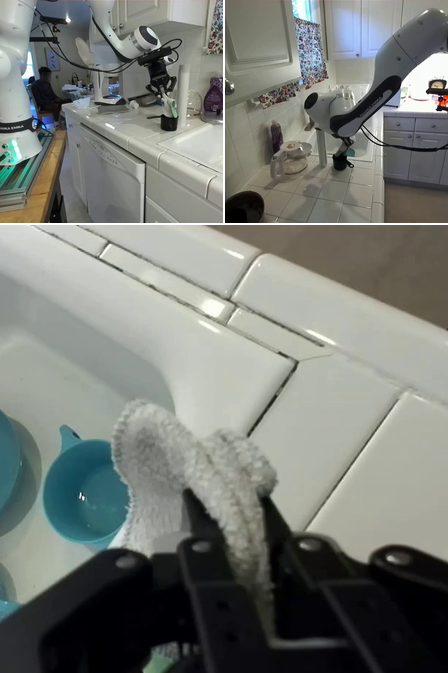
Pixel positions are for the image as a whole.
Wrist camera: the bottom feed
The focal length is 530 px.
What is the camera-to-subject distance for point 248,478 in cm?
16.1

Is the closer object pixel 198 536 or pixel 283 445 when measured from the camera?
pixel 198 536

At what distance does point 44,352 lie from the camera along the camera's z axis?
0.581 metres

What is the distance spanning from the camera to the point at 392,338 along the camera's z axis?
0.325 m

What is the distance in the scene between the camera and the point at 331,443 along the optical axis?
316 mm

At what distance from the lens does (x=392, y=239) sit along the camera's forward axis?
4.744 feet

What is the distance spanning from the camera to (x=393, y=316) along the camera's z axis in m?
0.328

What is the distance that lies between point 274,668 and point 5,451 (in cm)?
52.4

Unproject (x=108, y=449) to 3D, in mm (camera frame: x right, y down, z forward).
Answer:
(-111, 0, 503)

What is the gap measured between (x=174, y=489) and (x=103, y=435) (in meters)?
0.382

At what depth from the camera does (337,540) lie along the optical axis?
30.1cm

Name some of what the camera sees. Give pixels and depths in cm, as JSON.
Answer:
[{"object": "bunched white terry towel", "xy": [159, 455], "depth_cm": 17.6}]

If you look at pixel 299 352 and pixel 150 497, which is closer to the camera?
pixel 150 497

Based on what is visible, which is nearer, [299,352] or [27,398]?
[299,352]

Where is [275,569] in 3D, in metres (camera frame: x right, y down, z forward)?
(0.013, 0.031, 0.140)

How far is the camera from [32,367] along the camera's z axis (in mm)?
581

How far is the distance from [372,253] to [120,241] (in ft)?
3.969
